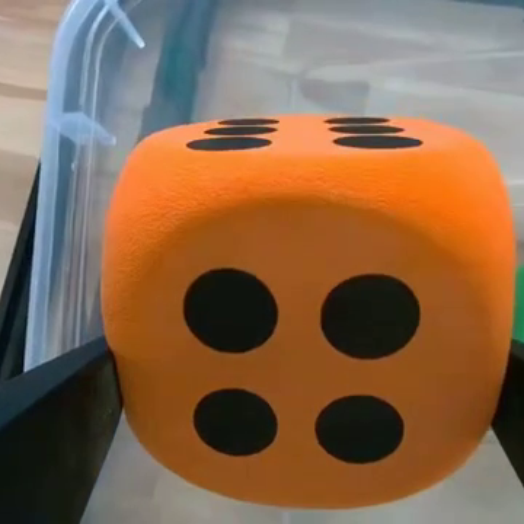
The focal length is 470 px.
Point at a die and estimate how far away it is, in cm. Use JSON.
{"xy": [309, 246], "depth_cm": 8.0}
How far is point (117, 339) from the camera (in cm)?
9.1
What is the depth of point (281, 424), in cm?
9.2
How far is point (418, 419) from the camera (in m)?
0.089
